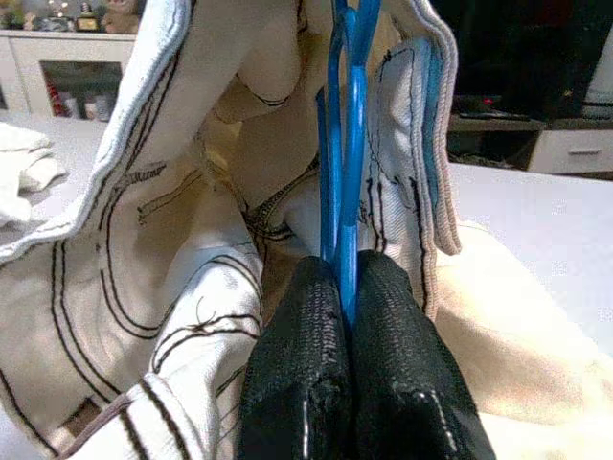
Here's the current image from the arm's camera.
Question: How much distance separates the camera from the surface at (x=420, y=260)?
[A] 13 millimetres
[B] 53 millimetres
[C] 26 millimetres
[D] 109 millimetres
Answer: D

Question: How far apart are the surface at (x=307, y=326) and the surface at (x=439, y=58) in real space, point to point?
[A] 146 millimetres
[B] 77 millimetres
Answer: B

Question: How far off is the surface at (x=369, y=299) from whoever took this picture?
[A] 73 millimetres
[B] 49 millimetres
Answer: A

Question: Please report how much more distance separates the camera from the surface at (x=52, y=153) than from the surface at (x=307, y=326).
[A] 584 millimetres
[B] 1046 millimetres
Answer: A

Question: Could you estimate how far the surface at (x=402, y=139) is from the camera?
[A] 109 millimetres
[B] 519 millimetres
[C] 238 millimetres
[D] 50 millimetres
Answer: A

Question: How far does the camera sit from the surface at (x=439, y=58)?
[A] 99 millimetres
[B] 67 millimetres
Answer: A

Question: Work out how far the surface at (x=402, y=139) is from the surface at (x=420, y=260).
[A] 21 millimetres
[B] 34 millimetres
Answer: B

